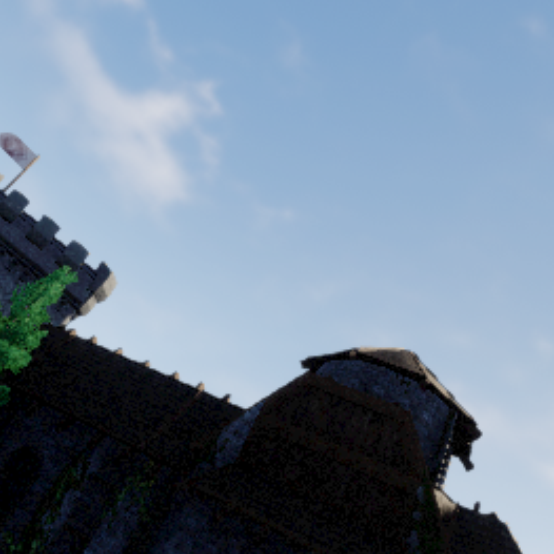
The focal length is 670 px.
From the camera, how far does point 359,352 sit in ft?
79.6

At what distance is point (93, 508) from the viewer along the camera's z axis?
22.2m

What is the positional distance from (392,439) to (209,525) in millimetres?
5130

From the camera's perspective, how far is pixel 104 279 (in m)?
44.8

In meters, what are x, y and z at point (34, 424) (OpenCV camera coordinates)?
(-8.21, 4.63, 24.03)

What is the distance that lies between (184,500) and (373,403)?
5555 millimetres

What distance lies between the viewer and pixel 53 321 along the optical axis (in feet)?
142

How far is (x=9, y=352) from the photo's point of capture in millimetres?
21865

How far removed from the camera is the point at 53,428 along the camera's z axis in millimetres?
23863

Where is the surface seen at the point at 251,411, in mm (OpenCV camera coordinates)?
(-781, 3452, 20077)

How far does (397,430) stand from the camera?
19437 millimetres

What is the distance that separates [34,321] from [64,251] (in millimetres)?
21433

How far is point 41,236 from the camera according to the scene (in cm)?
4287

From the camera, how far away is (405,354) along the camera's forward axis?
86.1 ft

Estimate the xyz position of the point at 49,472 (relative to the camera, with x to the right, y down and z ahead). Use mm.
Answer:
(-7278, 5840, 23023)
